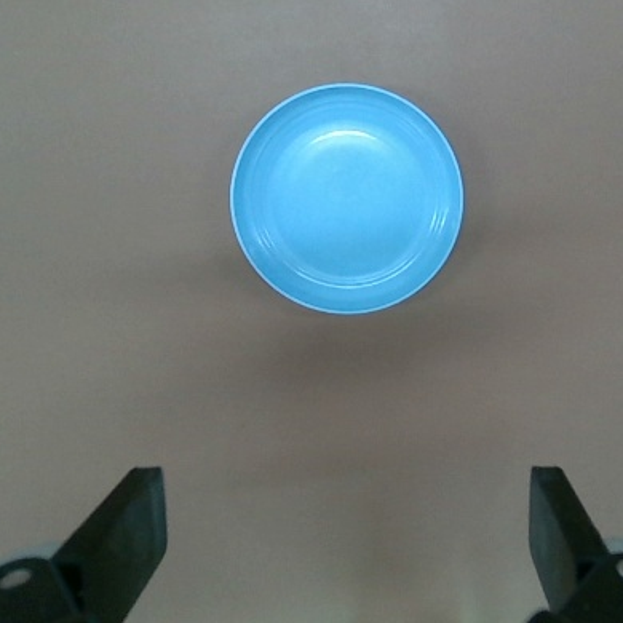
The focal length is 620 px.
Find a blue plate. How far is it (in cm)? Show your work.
Location: (345, 184)
Edge pixels: (265, 117), (428, 280)
Apparent size = √((428 − 265)² + (280 − 117)²) = 231 px
Physical size ≈ 19.7 cm
Depth = focal length × physical size ÷ apparent size = 620 × 19.7 ÷ 231 = 52.9 cm
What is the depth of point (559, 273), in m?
0.58
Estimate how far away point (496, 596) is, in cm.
64.4
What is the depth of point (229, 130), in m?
0.53
